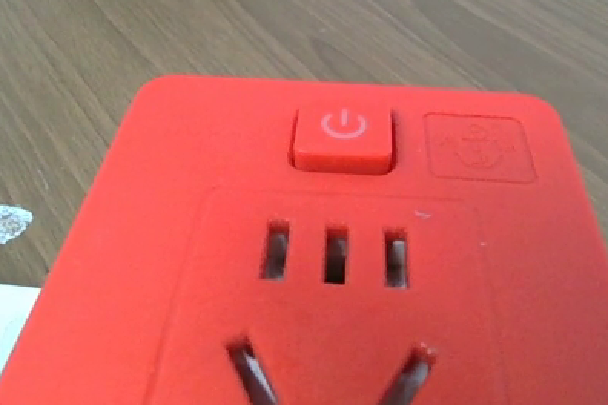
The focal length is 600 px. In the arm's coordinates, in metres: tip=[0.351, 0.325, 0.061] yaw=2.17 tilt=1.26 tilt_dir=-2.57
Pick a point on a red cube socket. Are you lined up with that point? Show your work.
Red cube socket: pixel (330, 318)
Spot straight below the gripper: (320, 385)
Offset right in the picture ≈ -0.002 m
Offset up in the picture ≈ -0.013 m (measured in the arm's xy plane; from this camera angle, the point appears above the landing spot)
Picture right, in the arm's axes = (cos(yaw), sin(yaw)) = (cos(2.17), sin(2.17)) = (-0.564, 0.826)
Picture up, in the arm's axes = (-sin(yaw), cos(yaw)) = (-0.826, -0.564)
Move = offset right × picture right + offset up × picture up = -0.002 × (-0.564, 0.826) + (-0.013) × (-0.826, -0.564) = (0.012, 0.006) m
Target = tip + move = (0.351, 0.325) + (0.012, 0.006) = (0.363, 0.331) m
Length of the move = √(0.012² + 0.006²) = 0.013 m
Lined up (within 0.02 m)? 0.013 < 0.02, so yes
